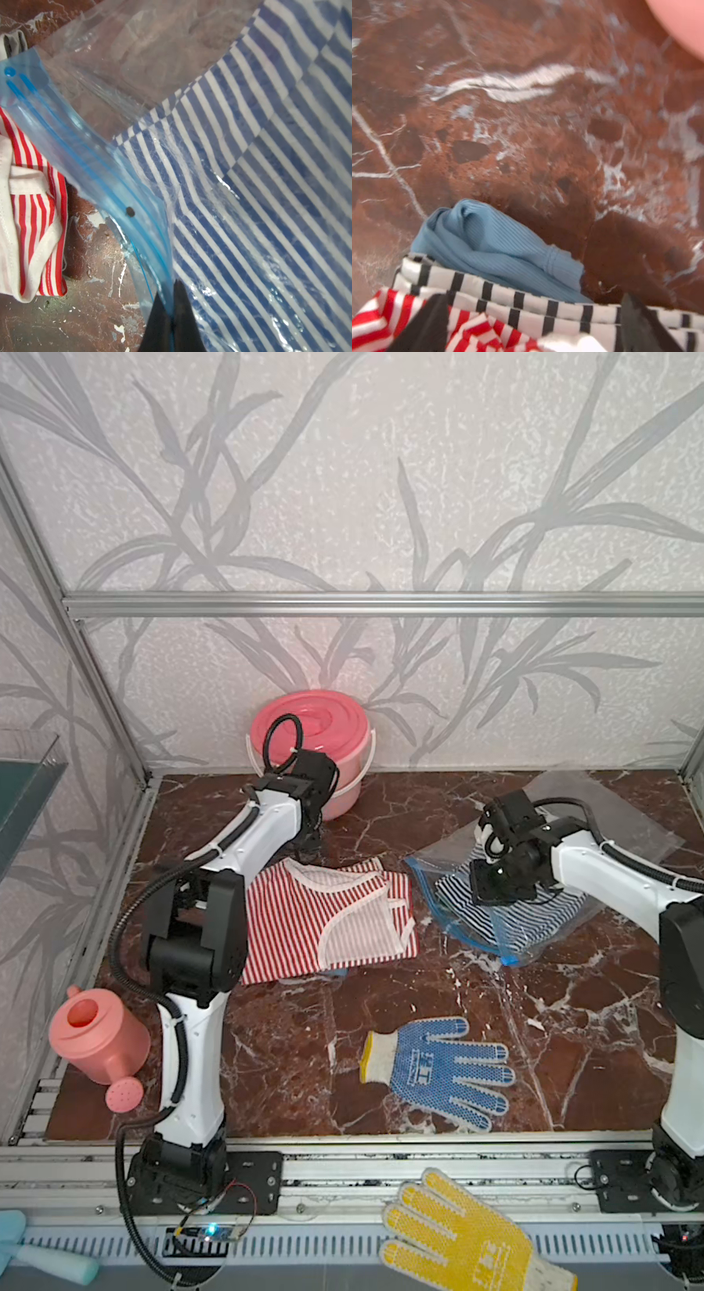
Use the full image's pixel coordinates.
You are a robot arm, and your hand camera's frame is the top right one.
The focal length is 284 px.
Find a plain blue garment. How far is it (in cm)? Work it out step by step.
Position in the image: (492, 243)
Endpoints: (424, 222), (583, 274)
Apparent size = sqrt((583 - 424)^2 + (274 - 222)^2) = 167 px
True size ≈ 9.8 cm
Distance from the camera = focal length * true size / apparent size = 284 * 9.8 / 167 = 16.7 cm
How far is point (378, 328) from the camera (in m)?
0.133
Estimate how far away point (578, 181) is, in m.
0.175
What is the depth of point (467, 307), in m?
0.143
